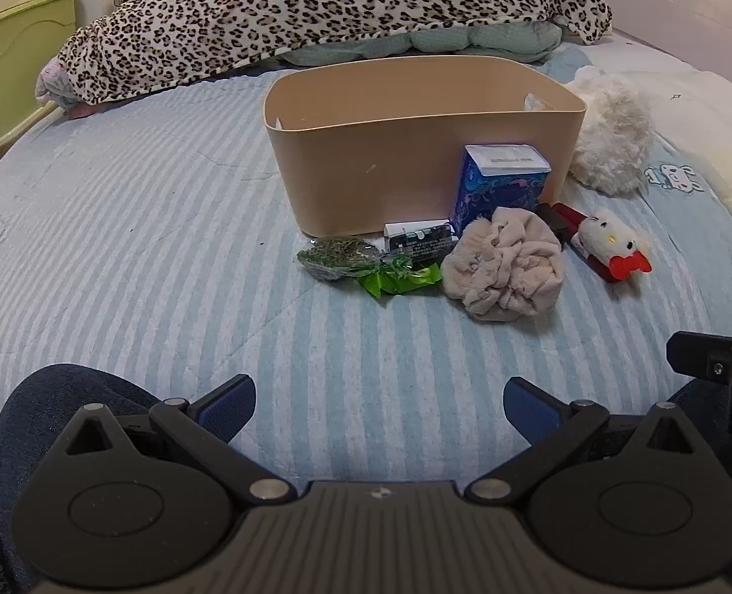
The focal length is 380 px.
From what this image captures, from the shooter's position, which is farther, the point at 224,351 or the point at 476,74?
the point at 476,74

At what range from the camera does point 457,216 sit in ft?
1.017

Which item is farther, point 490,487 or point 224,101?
point 224,101

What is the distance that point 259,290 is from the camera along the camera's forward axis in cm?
31.0

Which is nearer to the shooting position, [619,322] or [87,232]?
[619,322]

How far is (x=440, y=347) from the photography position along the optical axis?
26.8 cm

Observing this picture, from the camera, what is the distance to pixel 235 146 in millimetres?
493

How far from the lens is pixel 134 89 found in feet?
2.375

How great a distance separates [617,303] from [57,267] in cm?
60.9

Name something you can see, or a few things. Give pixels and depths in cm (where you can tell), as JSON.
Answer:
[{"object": "tan plastic bin", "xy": [381, 171], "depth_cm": 28.6}, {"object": "blue tissue pack", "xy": [502, 186], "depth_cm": 26.7}, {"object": "green cabinet", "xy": [16, 70]}, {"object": "crumpled beige cloth", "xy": [507, 267], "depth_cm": 24.6}, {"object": "leopard-print blanket", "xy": [330, 9], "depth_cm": 63.8}, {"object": "white fluffy plush", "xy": [613, 136], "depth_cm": 32.9}]

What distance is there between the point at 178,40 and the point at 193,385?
843mm

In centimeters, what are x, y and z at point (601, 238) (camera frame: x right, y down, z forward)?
(20.5, -5.0, 28.2)

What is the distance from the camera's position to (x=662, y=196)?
1.212 ft

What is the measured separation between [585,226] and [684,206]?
0.231 m

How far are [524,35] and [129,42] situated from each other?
3.197 ft

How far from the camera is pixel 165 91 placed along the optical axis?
2.433ft

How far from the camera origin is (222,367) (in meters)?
0.266

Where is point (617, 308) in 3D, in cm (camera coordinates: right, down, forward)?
(21.8, 1.1, 27.7)
